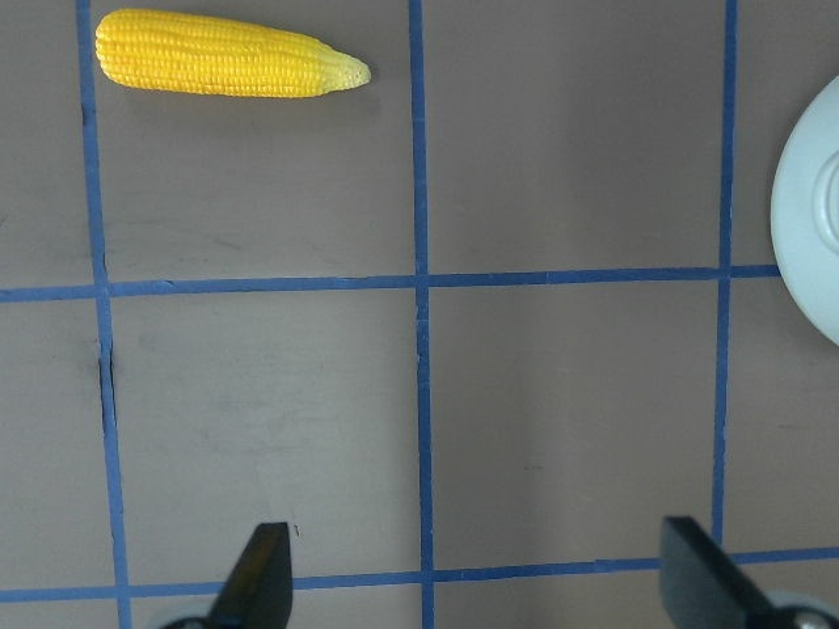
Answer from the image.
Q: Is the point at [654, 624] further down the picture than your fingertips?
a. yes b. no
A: a.
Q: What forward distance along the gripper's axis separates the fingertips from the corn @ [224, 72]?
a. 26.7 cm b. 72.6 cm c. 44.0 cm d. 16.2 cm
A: a.
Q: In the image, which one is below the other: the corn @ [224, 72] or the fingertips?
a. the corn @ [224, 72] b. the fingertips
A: b.
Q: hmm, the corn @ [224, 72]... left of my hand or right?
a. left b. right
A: a.
